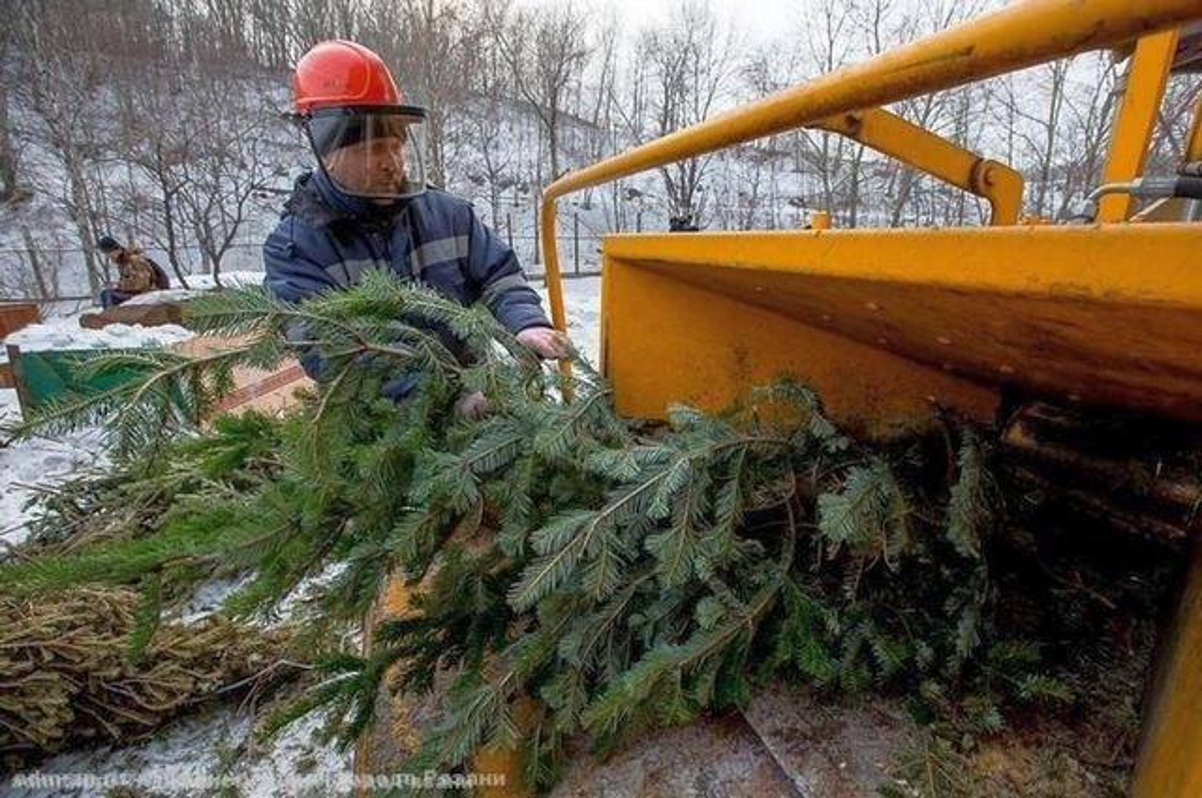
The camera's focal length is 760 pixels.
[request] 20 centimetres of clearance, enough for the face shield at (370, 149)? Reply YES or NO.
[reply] NO.
